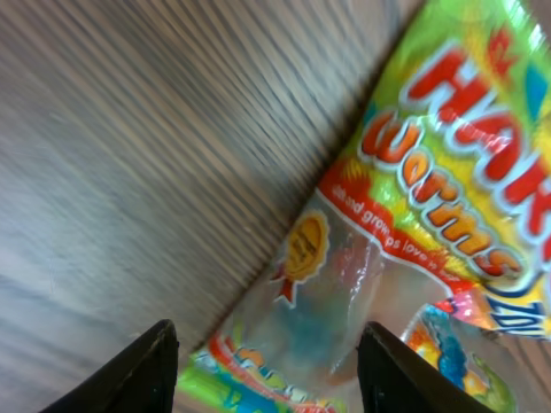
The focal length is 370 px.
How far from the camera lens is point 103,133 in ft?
0.405

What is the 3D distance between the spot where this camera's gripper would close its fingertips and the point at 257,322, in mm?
42

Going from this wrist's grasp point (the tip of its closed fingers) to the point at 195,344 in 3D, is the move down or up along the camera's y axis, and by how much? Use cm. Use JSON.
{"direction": "down", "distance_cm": 2.4}

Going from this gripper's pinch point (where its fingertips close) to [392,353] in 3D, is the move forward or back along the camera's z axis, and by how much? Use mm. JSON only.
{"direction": "back", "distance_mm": 21}

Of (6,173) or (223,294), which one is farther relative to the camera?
(223,294)

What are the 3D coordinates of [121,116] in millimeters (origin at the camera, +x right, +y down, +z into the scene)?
(-52, -30, 123)

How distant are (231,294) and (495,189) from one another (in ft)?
0.334

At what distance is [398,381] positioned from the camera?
0.068 meters

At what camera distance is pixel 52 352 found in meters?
0.147

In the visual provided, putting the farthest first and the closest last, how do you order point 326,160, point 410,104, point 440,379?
point 326,160, point 410,104, point 440,379

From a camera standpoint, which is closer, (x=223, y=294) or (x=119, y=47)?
(x=119, y=47)

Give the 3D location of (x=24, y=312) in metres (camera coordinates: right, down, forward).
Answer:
(-0.097, 0.041, 0.140)

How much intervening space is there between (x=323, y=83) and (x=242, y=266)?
7.5 cm

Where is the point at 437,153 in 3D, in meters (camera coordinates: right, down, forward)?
(0.050, -0.016, 0.115)

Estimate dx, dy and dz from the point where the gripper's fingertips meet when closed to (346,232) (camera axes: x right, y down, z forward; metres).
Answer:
(0.025, -0.026, 0.025)

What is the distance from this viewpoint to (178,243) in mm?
140

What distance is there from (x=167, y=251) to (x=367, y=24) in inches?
4.25

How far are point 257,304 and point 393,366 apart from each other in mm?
74

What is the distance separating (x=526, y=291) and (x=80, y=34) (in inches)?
6.63

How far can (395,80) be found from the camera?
120 millimetres

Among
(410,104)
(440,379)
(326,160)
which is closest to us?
(440,379)

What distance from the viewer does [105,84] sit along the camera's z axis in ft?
0.390

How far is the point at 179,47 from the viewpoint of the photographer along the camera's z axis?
11.9 centimetres

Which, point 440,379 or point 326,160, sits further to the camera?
point 326,160

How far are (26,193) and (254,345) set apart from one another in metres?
0.097

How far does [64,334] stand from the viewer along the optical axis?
0.146 metres

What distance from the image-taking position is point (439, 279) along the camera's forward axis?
0.125m
